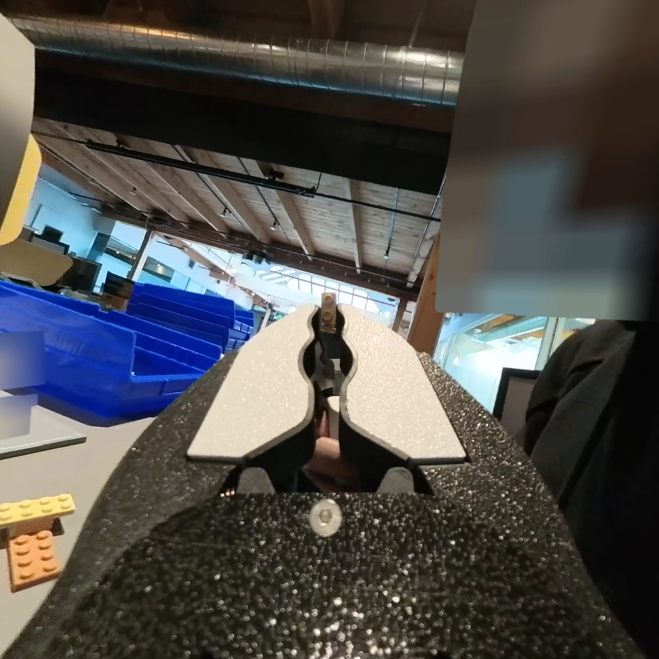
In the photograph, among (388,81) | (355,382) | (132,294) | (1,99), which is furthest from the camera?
(388,81)

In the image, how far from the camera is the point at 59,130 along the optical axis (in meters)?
4.515

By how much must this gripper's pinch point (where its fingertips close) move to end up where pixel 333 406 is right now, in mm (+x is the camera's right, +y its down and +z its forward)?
(3, 67, 59)

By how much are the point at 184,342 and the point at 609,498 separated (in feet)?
1.912

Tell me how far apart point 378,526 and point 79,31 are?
11.966 ft

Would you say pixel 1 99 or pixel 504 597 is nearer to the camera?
pixel 504 597

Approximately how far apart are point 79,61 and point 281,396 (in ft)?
14.537

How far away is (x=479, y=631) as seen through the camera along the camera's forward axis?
1.48 inches

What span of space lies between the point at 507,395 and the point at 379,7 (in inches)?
108.13

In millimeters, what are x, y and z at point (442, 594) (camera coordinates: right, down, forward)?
(17, 39, 41)

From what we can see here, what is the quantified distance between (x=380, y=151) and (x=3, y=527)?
2.563 metres

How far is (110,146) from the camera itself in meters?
4.302

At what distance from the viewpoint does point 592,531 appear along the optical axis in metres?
0.183

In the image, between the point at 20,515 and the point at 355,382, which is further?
the point at 20,515

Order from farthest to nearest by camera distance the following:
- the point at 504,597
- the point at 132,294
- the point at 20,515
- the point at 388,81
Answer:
the point at 388,81, the point at 132,294, the point at 20,515, the point at 504,597

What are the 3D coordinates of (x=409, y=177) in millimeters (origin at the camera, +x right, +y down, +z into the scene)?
(608, -1160, 2106)

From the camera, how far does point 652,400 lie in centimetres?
18.8

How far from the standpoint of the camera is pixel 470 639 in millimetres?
37

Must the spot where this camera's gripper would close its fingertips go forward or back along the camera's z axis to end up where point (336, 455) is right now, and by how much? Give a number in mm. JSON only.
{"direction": "forward", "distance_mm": 44}

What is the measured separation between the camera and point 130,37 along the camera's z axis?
2.024 meters

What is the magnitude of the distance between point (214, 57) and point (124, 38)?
762 mm

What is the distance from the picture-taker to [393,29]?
2049 millimetres

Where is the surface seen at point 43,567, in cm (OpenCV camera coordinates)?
(-14.1, 11.7, 13.6)

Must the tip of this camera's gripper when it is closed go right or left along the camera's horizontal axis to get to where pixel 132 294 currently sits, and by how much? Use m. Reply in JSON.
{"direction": "left", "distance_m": 0.526}

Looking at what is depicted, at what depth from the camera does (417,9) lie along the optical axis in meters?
1.906

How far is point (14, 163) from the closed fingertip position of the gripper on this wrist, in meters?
0.712

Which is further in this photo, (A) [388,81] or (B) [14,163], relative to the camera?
(A) [388,81]
